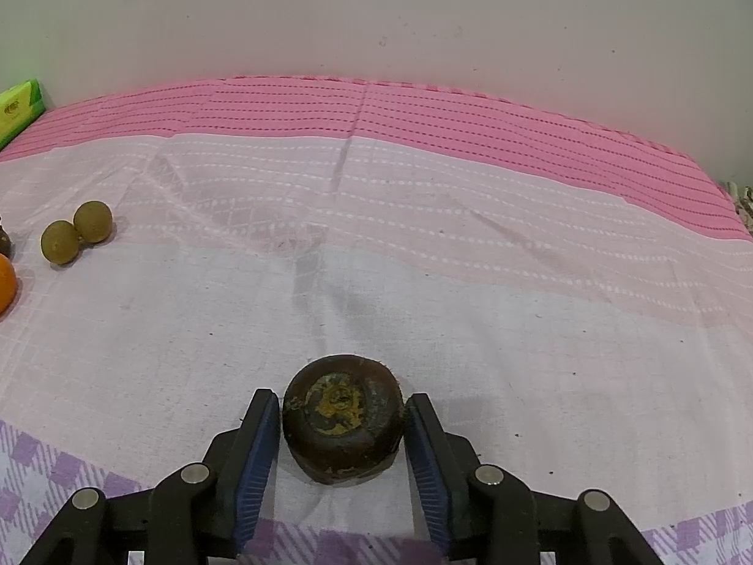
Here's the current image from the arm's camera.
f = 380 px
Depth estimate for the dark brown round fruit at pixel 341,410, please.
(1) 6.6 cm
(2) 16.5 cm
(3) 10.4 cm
3

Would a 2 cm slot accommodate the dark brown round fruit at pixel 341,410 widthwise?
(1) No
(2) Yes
1

